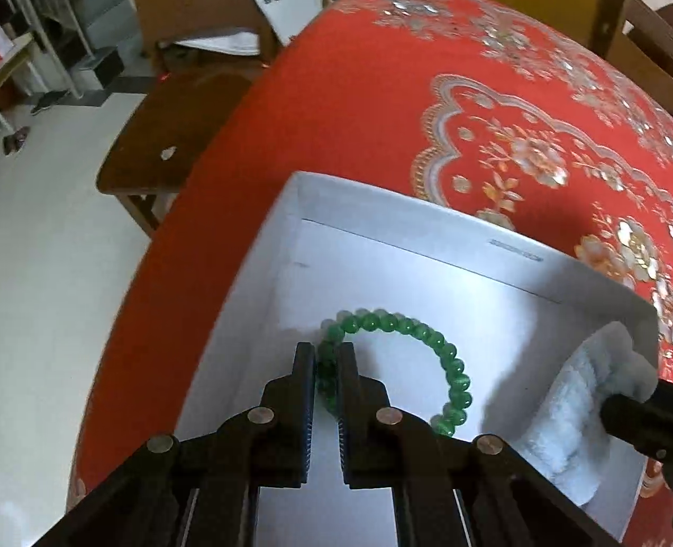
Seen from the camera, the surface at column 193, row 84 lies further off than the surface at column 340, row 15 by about 44 cm.
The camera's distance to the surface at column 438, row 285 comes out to 14 cm.
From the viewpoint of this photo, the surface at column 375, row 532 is 10 cm away.
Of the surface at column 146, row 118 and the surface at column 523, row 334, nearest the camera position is the surface at column 523, row 334.
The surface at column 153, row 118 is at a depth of 63 cm.
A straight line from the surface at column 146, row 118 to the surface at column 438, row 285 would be 80 cm long.
